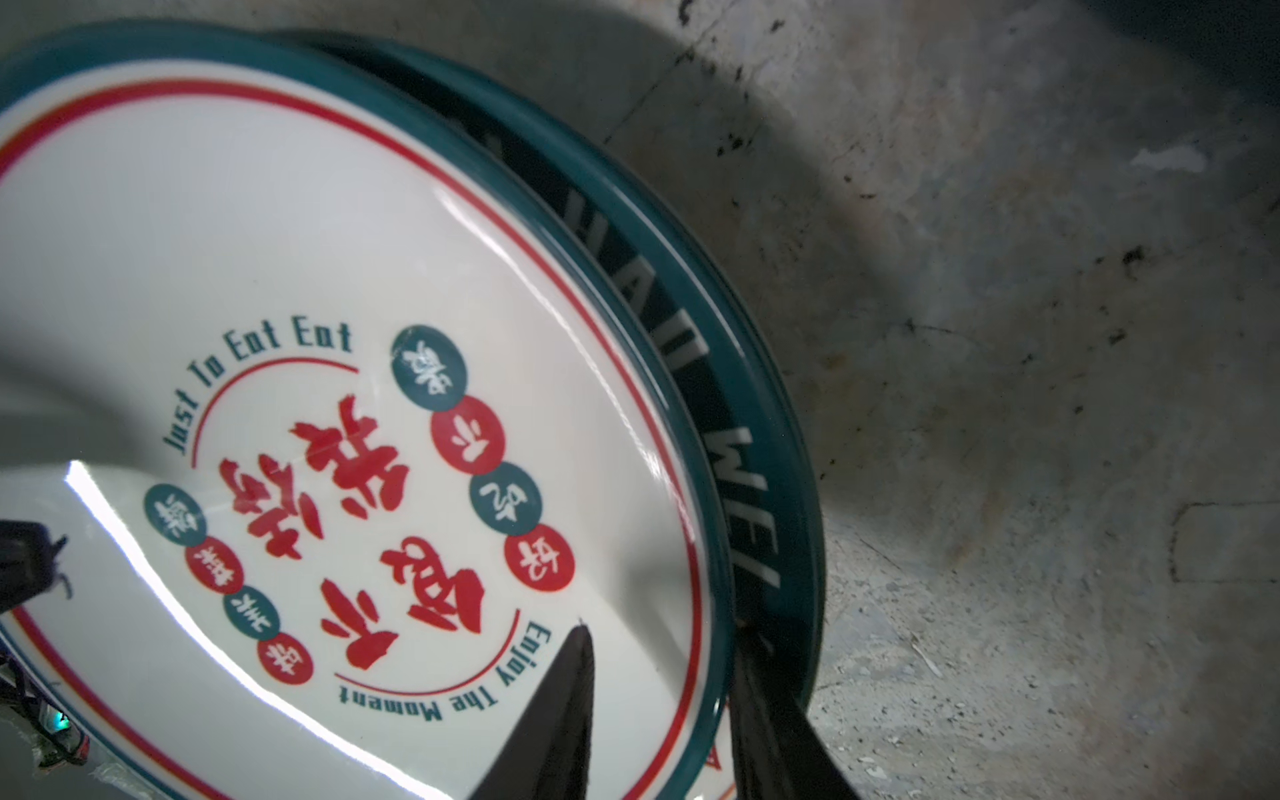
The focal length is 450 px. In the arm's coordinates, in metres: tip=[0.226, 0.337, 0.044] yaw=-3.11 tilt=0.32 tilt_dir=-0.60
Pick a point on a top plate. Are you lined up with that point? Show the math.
Top plate: at (407, 479)
Going straight down, the gripper lands at: (658, 632)
Error right in the picture ≈ -0.064 m
Error up in the picture ≈ 0.026 m
Picture right, in the arm's axes = (cos(yaw), sin(yaw)) = (cos(-3.11), sin(-3.11)) = (-1.000, -0.032)
Picture up, in the arm's axes = (-sin(yaw), cos(yaw)) = (0.032, -1.000)
Move = error right · picture right + error up · picture up = -0.064 · (-1.000, -0.032) + 0.026 · (0.032, -1.000) = (0.065, -0.024) m
New position = tip + move = (0.226, 0.337) + (0.065, -0.024) = (0.291, 0.313) m
Length of the move = √(0.065² + (-0.024)²) = 0.069 m
Lined up (within 0.02 m)? 0.069 ≥ 0.02, so no
